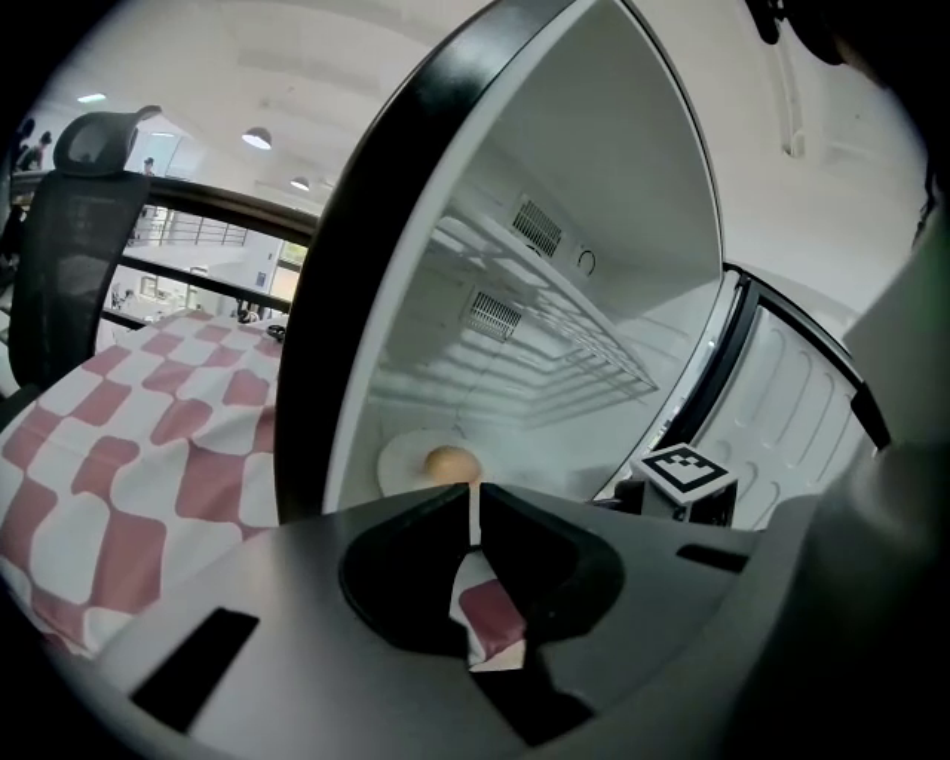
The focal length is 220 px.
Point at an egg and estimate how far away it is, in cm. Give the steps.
Pixel: (447, 463)
Edges: (425, 465), (480, 465)
Apparent size = 480 - 425 = 55 px
Physical size ≈ 5.4 cm
Depth = focal length * physical size / apparent size = 220 * 5.4 / 55 = 21.6 cm
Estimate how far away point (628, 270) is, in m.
0.329
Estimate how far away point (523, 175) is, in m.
0.235
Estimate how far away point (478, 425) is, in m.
0.385
